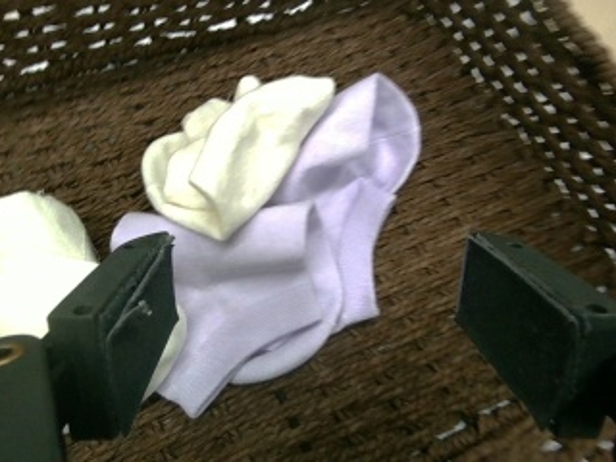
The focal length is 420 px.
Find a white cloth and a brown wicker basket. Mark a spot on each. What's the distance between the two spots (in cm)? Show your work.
White cloth: pixel (216, 166), depth ≈ 15.0 cm
Brown wicker basket: pixel (29, 91), depth ≈ 22.2 cm
Gap in the image plane ≈ 12.3 cm
Depth gap = 22.2 - 15.0 = 7.2 cm
Straight-line distance = √(gap in the image plane² + depth gap²) = √(12.3² + 7.2²) = 14.3 cm
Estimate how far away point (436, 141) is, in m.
0.237
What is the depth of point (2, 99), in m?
0.220
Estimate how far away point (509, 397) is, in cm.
19.2
